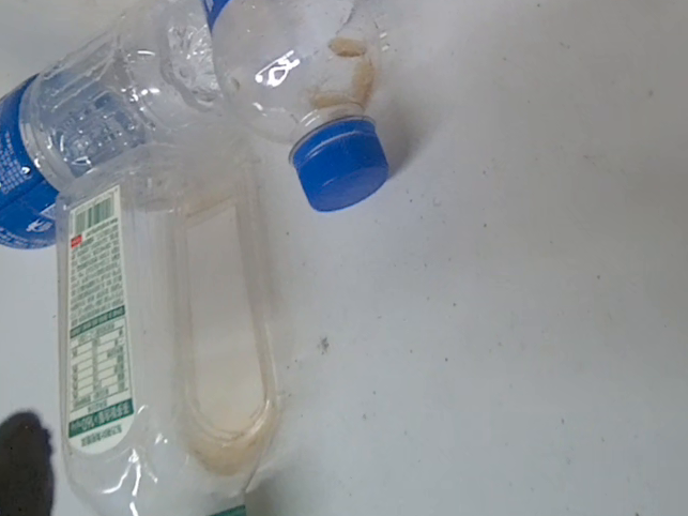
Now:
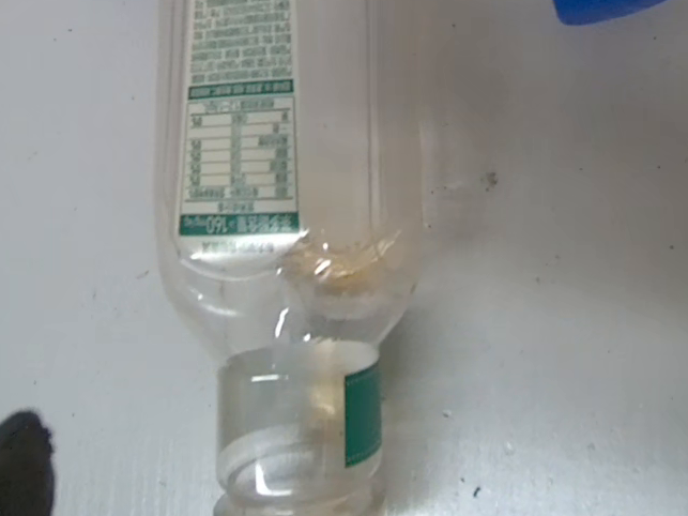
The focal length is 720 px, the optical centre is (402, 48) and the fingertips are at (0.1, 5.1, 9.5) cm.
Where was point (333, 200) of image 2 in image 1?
[154, 382]
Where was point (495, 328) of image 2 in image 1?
[342, 465]
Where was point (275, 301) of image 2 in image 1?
[132, 471]
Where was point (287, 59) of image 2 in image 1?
[120, 292]
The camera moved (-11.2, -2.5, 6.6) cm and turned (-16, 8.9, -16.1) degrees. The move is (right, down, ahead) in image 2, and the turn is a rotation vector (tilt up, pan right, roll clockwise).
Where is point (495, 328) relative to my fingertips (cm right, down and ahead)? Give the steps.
In image 1: (342, 465)
Lens distortion: small
Corrected for the turn = (342, 465) rotated by (16, -8.9, 16.1) degrees = (161, 196)
Parallax in x = 161 - 495 = -334 px
Pixels from centre = 161 - 402 = -241 px
Depth = (focal length · move right - pixels from centre · move ahead) / parallax = (720 · (-11.2) - (-241) · 6.6) / (-334) = (-8064 - (-1590.6)) / (-334) = -6473.4 / (-334) = 19.4 cm
Right of the camera ≈ 2.5 cm
Down from the camera ≈ 7.0 cm
Offset = (right, down, depth) - fingertips = (2.5, 7.0, 19.4) - (0.1, 5.1, 9.5) = (2.4, 1.9, 9.9) cm
If I closed now, would that point be between the fingertips? no
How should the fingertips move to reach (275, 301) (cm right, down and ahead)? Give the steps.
In image 1: (132, 471)
Lens distortion: small
Corrected for the turn = (132, 471) rotated by (16, -8.9, 16.1) degrees = (-48, 157)
Parallax in x = -48 - 275 = -323 px
Pixels from centre = -48 - 402 = -450 px
Depth = (focal length · move right - pixels from centre · move ahead) / parallax = (720 · (-11.2) - (-450) · 6.6) / (-323) = (-8064 - (-2970)) / (-323) = -5094 / (-323) = 15.8 cm
Right of the camera ≈ -2.8 cm
Down from the camera ≈ 5.2 cm
Offset = (right, down, depth) - fingertips = (-2.8, 5.2, 15.8) - (0.1, 5.1, 9.5) = (-2.9, 0.1, 6.3) cm
If I closed now, would that point be between the fingertips? no
